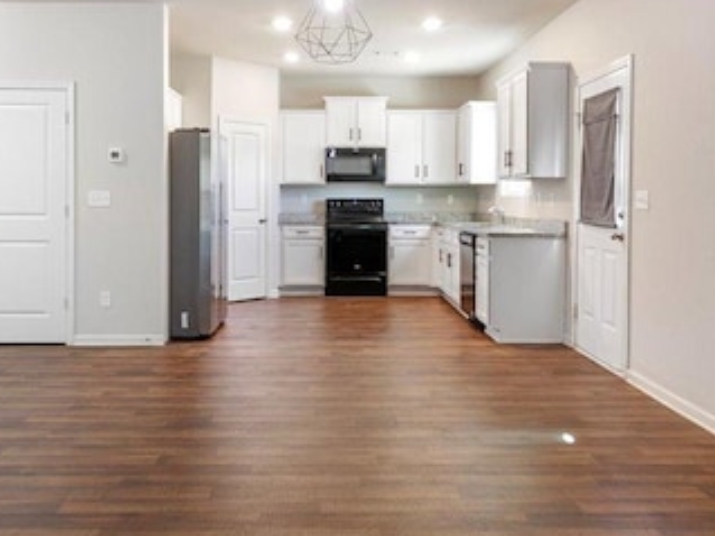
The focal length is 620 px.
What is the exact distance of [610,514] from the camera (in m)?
2.51

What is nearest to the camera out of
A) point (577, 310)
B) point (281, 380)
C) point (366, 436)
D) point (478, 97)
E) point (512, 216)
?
point (366, 436)

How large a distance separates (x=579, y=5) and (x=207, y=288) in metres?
3.81

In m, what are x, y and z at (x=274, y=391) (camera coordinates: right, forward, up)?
(-0.53, 3.93, -0.75)

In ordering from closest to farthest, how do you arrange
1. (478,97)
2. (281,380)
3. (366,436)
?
1. (366,436)
2. (281,380)
3. (478,97)

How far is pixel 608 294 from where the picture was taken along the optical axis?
448 cm

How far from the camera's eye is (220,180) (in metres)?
5.78

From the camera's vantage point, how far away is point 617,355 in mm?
4375

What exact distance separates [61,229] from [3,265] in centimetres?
55

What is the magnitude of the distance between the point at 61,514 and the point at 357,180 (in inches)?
232

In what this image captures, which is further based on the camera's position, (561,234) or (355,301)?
(355,301)

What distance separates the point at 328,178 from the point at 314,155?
0.33 meters

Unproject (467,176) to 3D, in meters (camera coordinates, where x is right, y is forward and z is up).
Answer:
(1.28, 7.32, 1.12)

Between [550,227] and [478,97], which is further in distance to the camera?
[478,97]

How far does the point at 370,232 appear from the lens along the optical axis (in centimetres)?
748

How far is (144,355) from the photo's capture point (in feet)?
15.6

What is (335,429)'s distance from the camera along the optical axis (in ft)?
10.8

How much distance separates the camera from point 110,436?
316 centimetres

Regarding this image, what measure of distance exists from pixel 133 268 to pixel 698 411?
4.01m

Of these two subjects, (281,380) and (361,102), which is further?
(361,102)

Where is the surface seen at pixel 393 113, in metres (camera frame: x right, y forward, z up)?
(0.44, 7.69, 1.98)

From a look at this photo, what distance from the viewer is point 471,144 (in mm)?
7078

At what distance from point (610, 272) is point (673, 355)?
33.8 inches
